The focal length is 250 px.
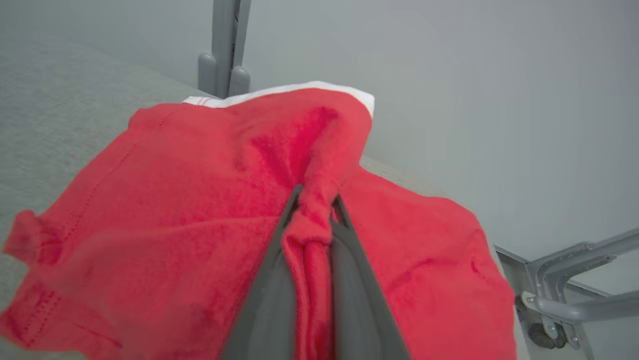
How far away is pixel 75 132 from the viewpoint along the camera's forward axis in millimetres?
159

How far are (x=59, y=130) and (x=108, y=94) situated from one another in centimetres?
5.0

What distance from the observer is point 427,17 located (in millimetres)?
382

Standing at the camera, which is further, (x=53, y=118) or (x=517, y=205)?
(x=517, y=205)

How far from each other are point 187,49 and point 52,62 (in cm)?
33.4

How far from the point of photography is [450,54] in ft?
1.360

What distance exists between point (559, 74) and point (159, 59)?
754 mm

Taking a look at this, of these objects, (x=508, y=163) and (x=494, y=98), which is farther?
(x=508, y=163)

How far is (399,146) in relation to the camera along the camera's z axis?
57.7 centimetres

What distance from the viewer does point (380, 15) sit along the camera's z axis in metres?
0.392

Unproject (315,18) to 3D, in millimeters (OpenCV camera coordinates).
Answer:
(-4, -267, 411)

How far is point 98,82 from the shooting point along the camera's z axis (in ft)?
0.637

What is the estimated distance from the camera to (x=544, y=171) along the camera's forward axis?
0.549 meters

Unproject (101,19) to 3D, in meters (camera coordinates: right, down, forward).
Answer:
(-0.425, -0.308, 0.460)

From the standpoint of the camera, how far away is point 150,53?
0.497 metres

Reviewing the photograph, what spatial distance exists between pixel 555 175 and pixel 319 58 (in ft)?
1.967

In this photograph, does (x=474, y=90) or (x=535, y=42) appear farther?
(x=474, y=90)
